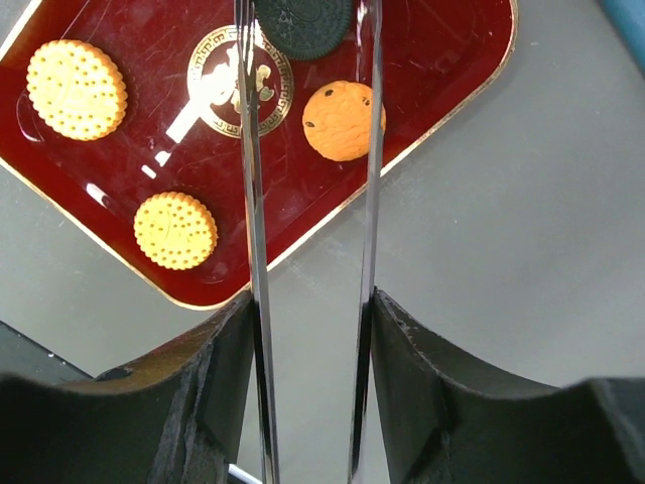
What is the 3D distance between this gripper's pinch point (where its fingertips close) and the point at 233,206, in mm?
108

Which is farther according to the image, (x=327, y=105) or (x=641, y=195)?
(x=641, y=195)

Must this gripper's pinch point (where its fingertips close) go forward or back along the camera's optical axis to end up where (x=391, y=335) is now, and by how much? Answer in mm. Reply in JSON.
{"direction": "back", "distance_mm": 42}

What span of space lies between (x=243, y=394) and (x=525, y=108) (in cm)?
20.2

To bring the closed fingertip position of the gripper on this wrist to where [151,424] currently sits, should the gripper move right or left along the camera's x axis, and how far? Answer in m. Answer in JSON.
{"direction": "left", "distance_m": 0.020}

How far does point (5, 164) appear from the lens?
0.679 ft

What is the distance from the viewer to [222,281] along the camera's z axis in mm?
254

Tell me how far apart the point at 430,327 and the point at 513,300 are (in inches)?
2.26

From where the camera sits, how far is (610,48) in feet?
0.654

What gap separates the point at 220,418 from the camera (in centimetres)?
9.1

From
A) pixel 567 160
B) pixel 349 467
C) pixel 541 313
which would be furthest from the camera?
pixel 349 467

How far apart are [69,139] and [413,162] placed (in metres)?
0.194

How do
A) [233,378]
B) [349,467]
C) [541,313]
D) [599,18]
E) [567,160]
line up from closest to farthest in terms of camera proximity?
[233,378]
[599,18]
[567,160]
[541,313]
[349,467]

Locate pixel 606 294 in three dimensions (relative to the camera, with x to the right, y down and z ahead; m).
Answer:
(0.190, 0.033, 0.261)

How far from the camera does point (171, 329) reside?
277mm

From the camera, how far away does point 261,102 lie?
209 millimetres

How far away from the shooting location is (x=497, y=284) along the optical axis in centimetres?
25.9

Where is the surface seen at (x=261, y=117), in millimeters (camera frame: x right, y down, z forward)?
(-33, -69, 213)

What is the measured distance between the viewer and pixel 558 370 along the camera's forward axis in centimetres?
28.8

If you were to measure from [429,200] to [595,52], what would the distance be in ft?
0.361

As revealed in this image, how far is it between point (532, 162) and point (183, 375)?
22.3cm

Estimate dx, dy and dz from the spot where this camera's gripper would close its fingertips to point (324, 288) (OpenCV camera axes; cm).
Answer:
(0.5, 0.9, 11.3)

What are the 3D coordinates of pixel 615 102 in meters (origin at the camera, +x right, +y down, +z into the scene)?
(0.158, -0.077, 0.210)

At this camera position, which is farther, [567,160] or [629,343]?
[629,343]

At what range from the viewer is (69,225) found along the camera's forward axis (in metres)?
0.245

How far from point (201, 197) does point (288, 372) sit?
0.144m

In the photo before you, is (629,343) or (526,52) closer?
(526,52)
